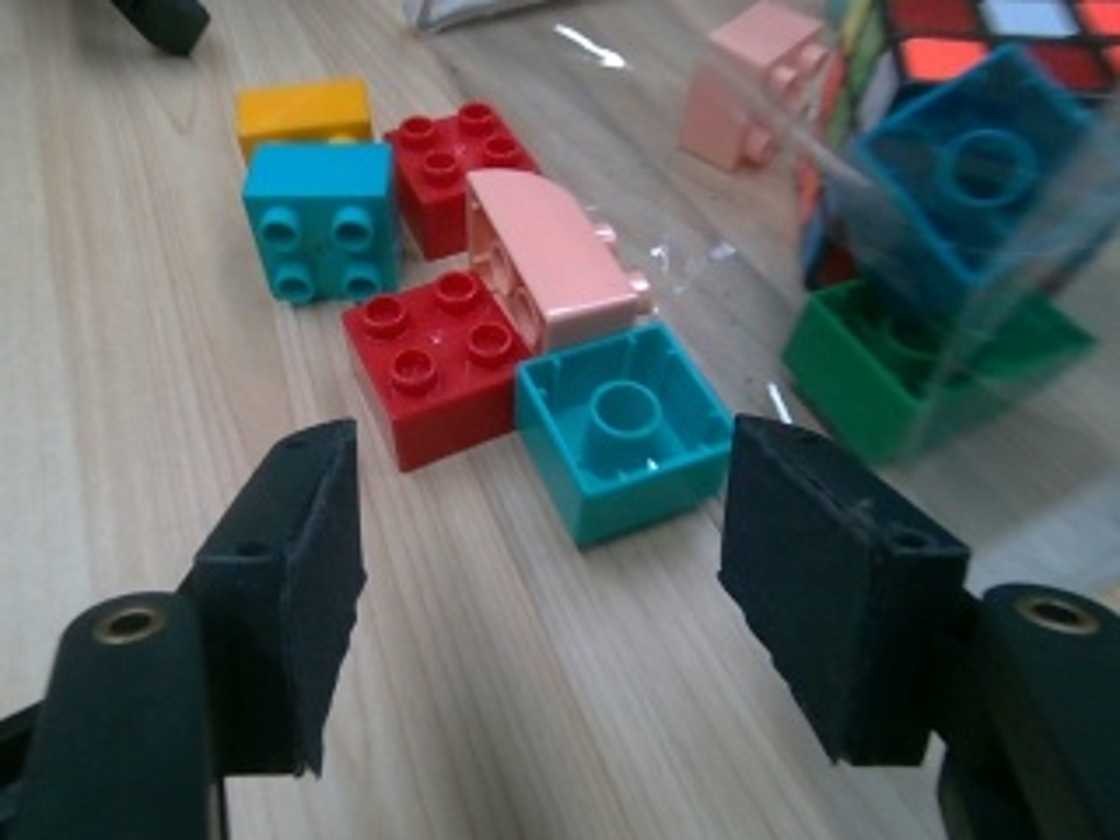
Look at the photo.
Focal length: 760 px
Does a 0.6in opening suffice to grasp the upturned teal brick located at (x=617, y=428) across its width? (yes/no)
no
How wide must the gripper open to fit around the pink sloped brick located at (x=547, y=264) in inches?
1in
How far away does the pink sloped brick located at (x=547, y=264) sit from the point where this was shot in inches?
6in
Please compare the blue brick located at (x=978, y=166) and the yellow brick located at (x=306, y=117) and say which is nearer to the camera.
the blue brick
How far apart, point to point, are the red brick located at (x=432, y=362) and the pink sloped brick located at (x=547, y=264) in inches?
1in
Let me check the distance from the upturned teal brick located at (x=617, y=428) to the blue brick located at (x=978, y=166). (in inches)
3in
